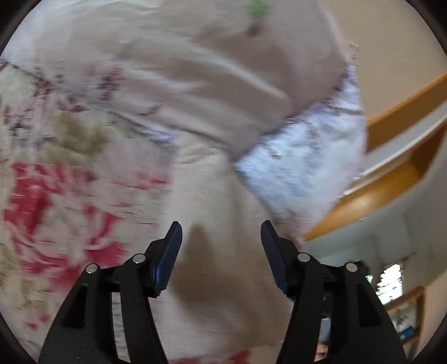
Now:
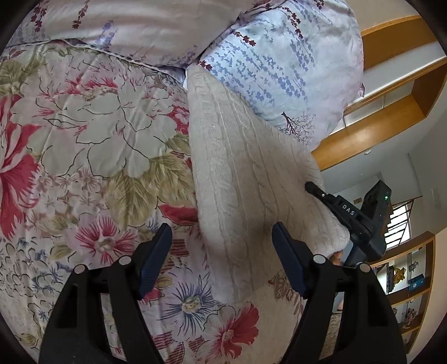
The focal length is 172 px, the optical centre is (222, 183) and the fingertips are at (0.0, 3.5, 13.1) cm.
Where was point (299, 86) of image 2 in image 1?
[306, 189]
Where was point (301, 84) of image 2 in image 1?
[308, 187]
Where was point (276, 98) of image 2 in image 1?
[287, 199]
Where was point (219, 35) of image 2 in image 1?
[252, 145]
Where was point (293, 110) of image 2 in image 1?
[298, 206]
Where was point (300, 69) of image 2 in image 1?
[309, 176]
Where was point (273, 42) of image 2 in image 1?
[292, 156]
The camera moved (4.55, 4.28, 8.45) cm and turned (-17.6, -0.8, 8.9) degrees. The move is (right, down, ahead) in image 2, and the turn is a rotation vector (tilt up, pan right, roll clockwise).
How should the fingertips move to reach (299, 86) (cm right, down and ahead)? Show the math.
Same point in image 1: (306, 189)
Lens distortion: too large to triangulate
Depth ≈ 23.0 cm
Right of the camera ≈ 12.6 cm
Down from the camera ≈ -15.8 cm
From the fingertips = (right, down, depth) - fingertips = (12.6, -15.8, 23.0) - (0.0, 3.5, 13.1) = (12.6, -19.3, 9.9) cm
Between the fingers? no
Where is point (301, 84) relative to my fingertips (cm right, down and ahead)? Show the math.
Same point in image 1: (308, 187)
Lens distortion: too large to triangulate
Depth ≈ 22.7 cm
Right of the camera ≈ 13.0 cm
Down from the camera ≈ -16.2 cm
From the fingertips = (right, down, depth) - fingertips = (13.0, -16.2, 22.7) - (0.0, 3.5, 13.1) = (13.0, -19.7, 9.6) cm
Between the fingers? no
